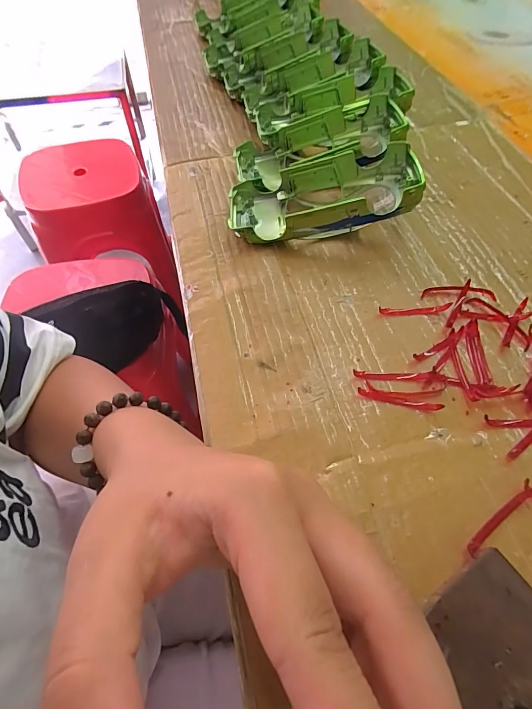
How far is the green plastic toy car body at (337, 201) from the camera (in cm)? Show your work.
Opposite edges: (228, 193), (423, 195)
True size ≈ 13.8 cm
Size in pixels = sqrt((423 - 228)^2 + (195 - 193)^2) = 195 px
Focal length ≈ 370 px
Distance = focal length * true size / size in pixels = 370 * 13.8 / 195 = 26.2 cm
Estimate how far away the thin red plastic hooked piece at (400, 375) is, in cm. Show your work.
Opposite edges: (353, 373), (437, 375)
True size ≈ 4.7 cm
Size in pixels = sqrt((437 - 353)^2 + (375 - 373)^2) = 84 px
Distance = focal length * true size / size in pixels = 370 * 4.7 / 84 = 20.7 cm
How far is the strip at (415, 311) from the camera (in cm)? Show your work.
Opposite edges: (378, 312), (450, 306)
True size ≈ 4.5 cm
Size in pixels = sqrt((450 - 378)^2 + (312 - 306)^2) = 72 px
Distance = focal length * true size / size in pixels = 370 * 4.5 / 72 = 23.1 cm
